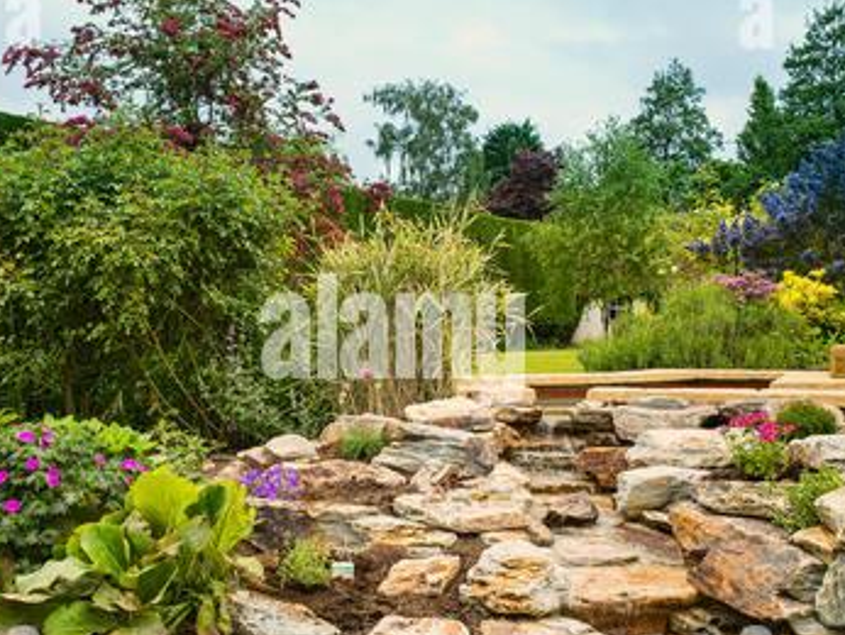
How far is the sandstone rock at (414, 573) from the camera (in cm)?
238.1
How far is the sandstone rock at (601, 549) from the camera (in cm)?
282.0
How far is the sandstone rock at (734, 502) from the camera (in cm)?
281.8
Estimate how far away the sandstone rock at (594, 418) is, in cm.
444.3
